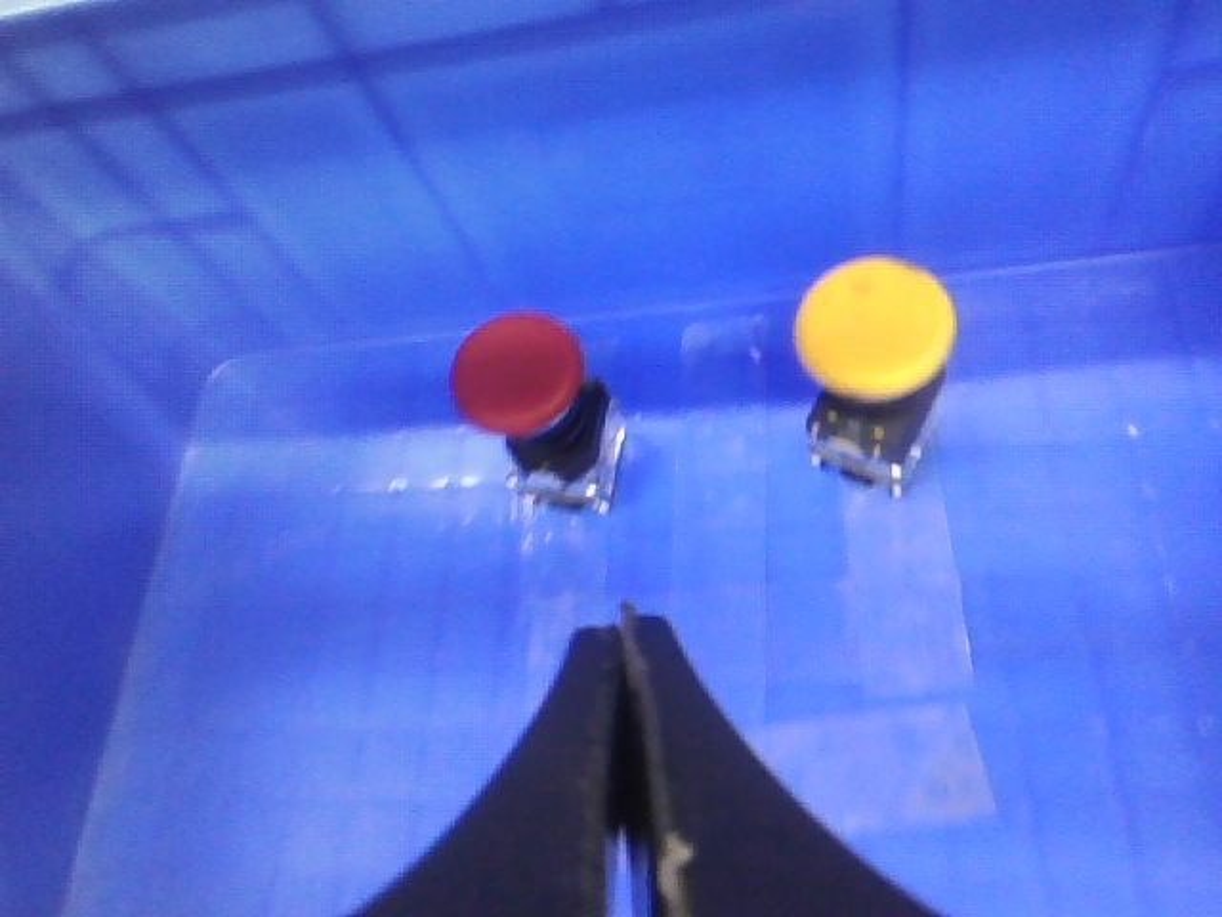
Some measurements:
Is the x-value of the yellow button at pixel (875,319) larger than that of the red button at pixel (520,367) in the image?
Yes
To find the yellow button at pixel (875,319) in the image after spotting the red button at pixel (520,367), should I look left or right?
Right
